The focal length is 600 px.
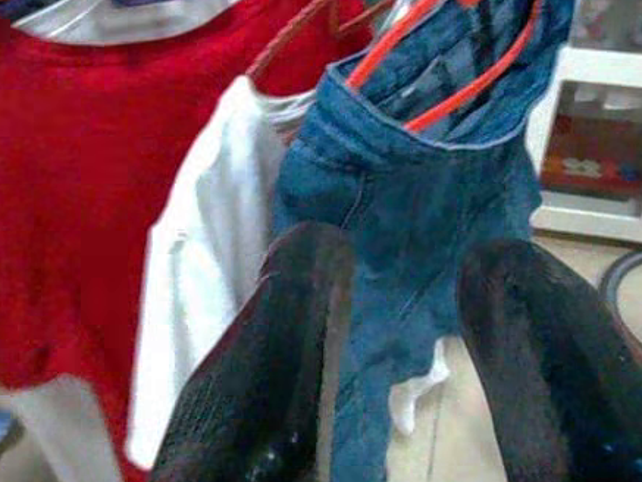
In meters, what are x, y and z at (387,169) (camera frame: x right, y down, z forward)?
(0.036, -0.040, 0.328)

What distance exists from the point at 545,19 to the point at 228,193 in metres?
0.247

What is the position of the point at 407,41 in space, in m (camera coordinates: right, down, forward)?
(0.052, -0.120, 0.348)

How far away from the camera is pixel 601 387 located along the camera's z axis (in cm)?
6.1

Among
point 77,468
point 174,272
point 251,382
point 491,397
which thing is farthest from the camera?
point 77,468

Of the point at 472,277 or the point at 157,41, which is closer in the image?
the point at 472,277

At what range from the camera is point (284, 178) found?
339 millimetres

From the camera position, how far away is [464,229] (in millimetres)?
462

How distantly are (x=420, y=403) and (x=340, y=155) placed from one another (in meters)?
0.799

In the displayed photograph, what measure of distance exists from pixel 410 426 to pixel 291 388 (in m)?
0.969

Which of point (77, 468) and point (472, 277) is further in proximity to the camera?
point (77, 468)

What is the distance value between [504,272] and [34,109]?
0.422 m

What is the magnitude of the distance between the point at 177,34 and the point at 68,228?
17.7cm

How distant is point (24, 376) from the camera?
0.551 meters

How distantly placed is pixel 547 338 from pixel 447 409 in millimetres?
1004

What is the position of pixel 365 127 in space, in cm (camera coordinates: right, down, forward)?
(2.2, -5.7, 29.4)

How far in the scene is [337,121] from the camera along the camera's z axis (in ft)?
0.983

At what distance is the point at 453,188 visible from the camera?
407 mm

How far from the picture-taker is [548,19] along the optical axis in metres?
0.391

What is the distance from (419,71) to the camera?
36.3cm

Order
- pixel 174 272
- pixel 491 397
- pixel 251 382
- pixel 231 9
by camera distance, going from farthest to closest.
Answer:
pixel 231 9
pixel 174 272
pixel 491 397
pixel 251 382

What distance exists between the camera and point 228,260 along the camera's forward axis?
13.85 inches

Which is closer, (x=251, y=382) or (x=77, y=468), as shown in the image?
(x=251, y=382)
